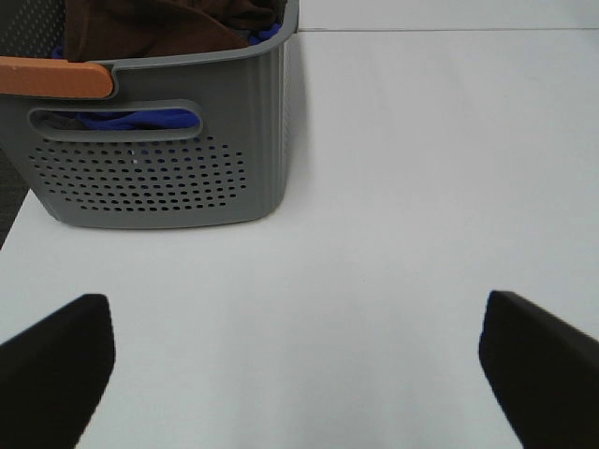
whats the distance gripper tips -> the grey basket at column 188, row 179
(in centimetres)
28.4
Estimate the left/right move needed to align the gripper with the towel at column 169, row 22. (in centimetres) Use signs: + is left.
12.1
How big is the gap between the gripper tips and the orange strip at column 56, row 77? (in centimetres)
25.1
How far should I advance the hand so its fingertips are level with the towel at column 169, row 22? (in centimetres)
39.5
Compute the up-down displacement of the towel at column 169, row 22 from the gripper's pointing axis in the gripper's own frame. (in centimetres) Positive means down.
-7.7
